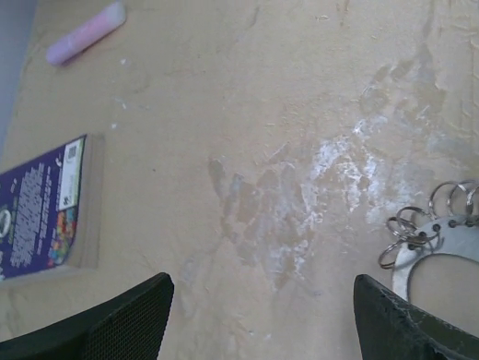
### What vertical direction in the picture is the pink stick seen at (87, 32) from the purple booklet seen at (39, 217), up or down?
up

### To line up sideways with the purple booklet seen at (39, 217), should the gripper move to the left or to the right?
left

### Is rightward gripper motion going to take it away from the pink stick seen at (87, 32)?
yes

